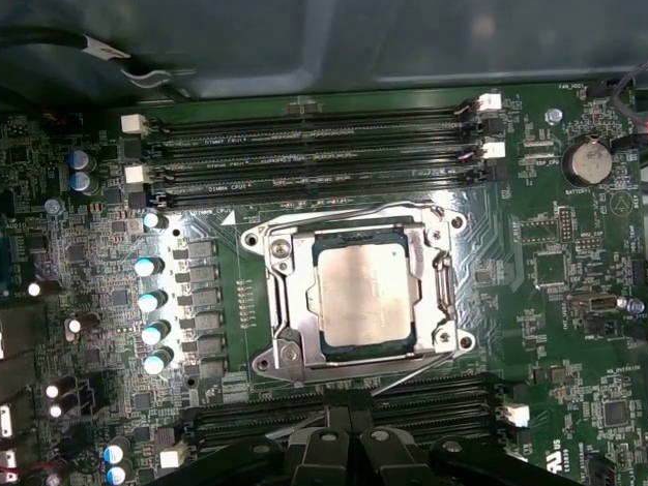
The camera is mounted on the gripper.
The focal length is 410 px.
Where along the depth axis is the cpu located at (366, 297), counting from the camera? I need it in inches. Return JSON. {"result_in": 7.1}
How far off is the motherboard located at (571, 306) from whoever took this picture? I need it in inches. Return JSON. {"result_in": 7.8}
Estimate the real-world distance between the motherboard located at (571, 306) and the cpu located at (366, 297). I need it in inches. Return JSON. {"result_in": 4.1}
